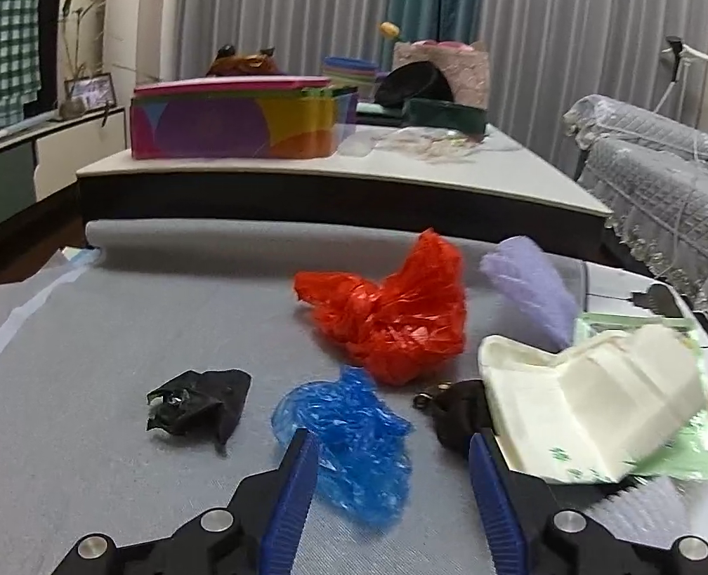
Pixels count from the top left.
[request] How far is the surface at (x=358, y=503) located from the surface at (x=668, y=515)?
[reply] about 154 mm
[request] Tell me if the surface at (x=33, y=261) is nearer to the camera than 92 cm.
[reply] no
